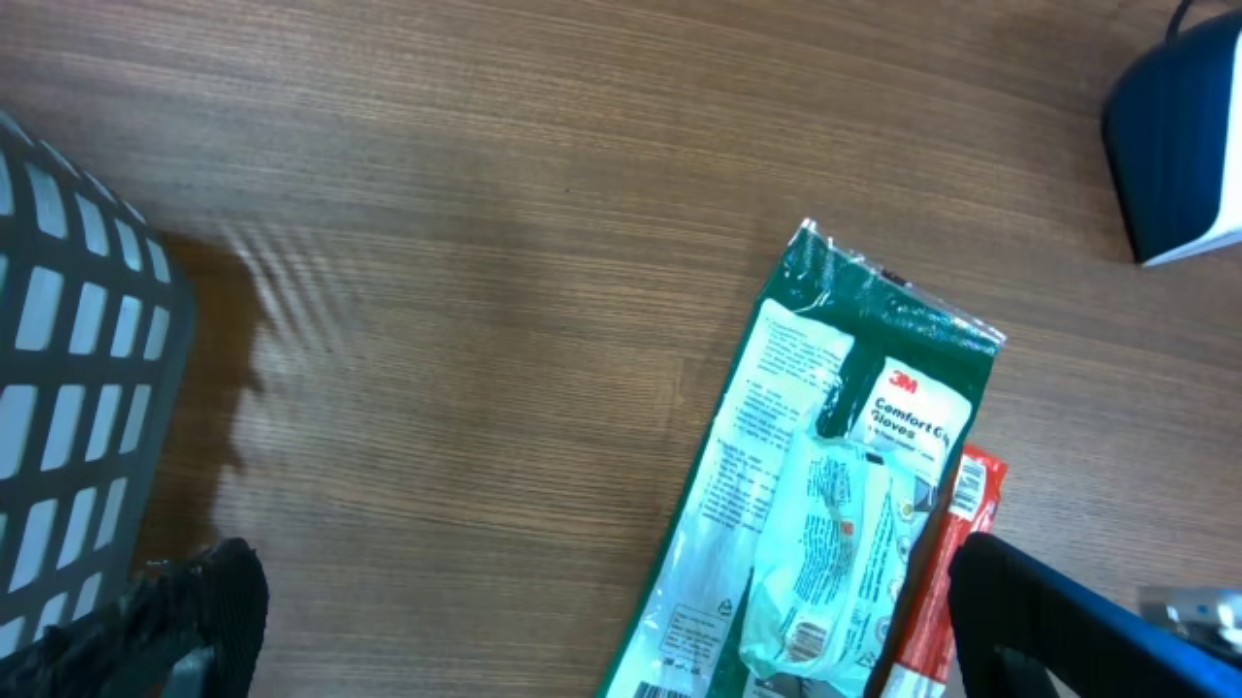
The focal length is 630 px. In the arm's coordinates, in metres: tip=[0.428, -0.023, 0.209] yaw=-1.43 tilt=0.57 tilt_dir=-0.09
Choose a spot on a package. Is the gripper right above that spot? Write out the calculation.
Package: pixel (864, 357)
Spot straight below the gripper: (555, 462)
Offset right in the image ≈ 0.158 m
Offset up in the image ≈ 0.054 m
Image right, in the arm's axes = (cos(yaw), sin(yaw)) = (cos(-1.43), sin(-1.43)) = (0.140, -0.990)
Image up, in the arm's axes = (-sin(yaw), cos(yaw)) = (0.990, 0.140)
Move = offset right × image right + offset up × image up = 0.158 × (0.140, -0.990) + 0.054 × (0.990, 0.140) = (0.076, -0.149) m
Target = tip + move = (0.428, -0.023) + (0.076, -0.149) = (0.504, -0.172) m
Length of the move = √(0.076² + (-0.149)²) = 0.167 m
Lined up (within 0.02 m)? 0.167 ≥ 0.02, so no
